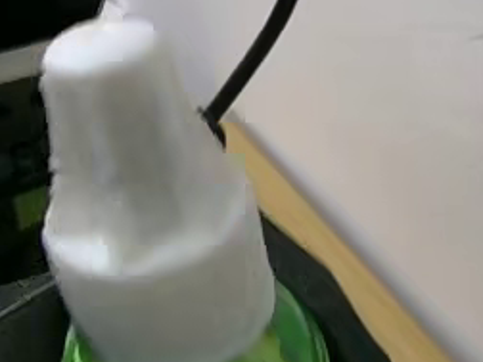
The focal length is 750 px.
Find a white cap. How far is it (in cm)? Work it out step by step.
Pixel: (154, 234)
Endpoints: (44, 233), (240, 167)
Span in the image = √((240 − 44)² + (233 − 167)²) = 207 px
True span ≈ 2.4 cm
Depth = focal length × true span ÷ span in the image = 750 × 2.4 ÷ 207 = 8.7 cm
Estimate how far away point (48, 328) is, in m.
0.091
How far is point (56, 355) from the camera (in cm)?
9.5
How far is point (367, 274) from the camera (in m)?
0.494
